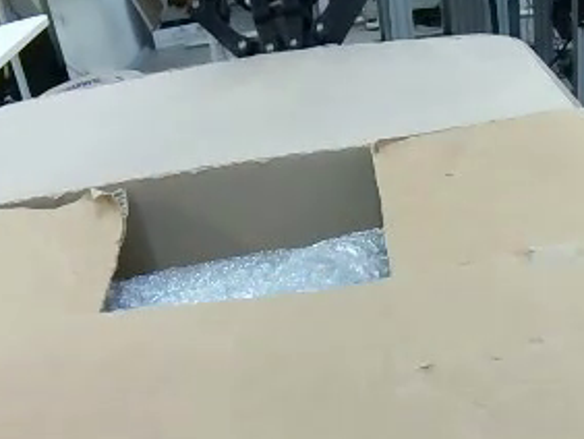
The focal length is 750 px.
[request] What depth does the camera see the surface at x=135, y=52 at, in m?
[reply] 3.794 meters
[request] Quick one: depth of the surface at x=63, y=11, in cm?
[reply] 357.2 centimeters
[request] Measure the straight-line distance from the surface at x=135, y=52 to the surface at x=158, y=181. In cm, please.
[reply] 363.5 centimeters
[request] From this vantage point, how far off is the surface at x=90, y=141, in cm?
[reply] 38.5 centimeters
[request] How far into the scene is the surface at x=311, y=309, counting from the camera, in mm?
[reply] 221 millimeters
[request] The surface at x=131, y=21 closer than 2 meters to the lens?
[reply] nope
